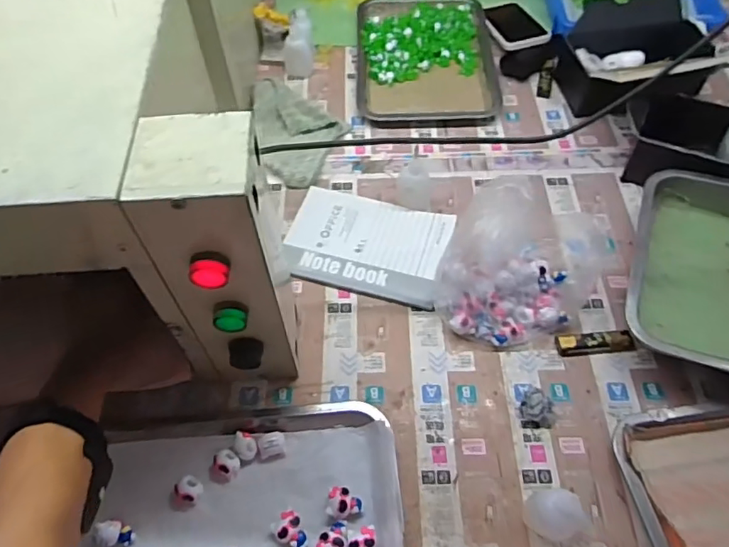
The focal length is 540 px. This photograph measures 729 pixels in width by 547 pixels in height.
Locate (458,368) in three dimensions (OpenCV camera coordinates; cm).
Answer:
(10.0, 10.1, 56.9)

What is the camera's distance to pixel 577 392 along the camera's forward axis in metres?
0.550

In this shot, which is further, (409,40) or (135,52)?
(409,40)

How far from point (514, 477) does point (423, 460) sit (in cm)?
8.6

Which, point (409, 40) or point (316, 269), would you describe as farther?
point (409, 40)

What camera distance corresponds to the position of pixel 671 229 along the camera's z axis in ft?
2.095

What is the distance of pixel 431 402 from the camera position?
54.6cm

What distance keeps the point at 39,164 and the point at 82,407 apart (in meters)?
0.214

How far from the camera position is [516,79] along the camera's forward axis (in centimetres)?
84.0

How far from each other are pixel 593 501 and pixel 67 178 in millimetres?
503

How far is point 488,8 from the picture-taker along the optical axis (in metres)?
0.912

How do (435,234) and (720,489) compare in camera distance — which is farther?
(435,234)

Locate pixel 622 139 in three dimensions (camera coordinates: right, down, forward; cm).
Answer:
(35.6, -18.4, 75.3)

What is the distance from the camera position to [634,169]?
0.702 meters

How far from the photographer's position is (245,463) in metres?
0.506

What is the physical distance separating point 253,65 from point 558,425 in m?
0.662

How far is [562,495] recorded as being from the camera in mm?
431

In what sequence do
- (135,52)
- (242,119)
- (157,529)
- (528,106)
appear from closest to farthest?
1. (242,119)
2. (135,52)
3. (157,529)
4. (528,106)

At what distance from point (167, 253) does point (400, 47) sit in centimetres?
60.8

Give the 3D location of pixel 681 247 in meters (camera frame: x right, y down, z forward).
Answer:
(0.367, -0.030, 0.629)

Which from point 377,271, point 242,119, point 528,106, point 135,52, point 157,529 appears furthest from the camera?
point 528,106

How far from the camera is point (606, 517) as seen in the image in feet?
1.580

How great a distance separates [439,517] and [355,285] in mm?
262
